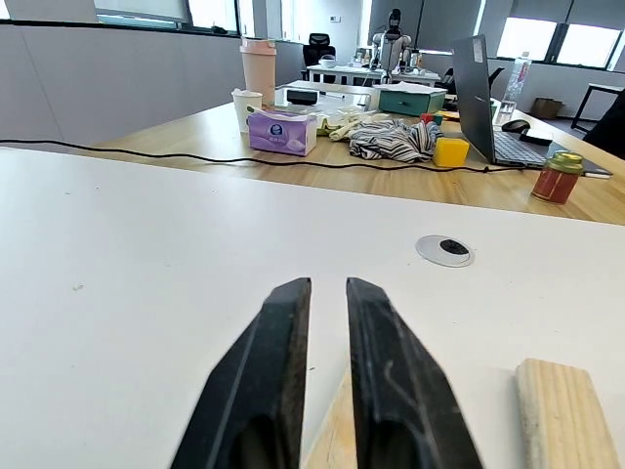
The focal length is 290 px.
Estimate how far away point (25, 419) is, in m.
0.157
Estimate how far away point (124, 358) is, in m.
0.193
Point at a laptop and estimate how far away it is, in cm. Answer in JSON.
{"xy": [502, 149], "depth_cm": 70.4}
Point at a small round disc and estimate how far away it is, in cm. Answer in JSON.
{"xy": [445, 251], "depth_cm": 31.7}
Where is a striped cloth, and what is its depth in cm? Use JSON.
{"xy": [387, 139], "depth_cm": 62.4}
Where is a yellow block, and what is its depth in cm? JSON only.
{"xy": [450, 151], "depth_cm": 59.6}
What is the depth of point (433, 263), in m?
0.300
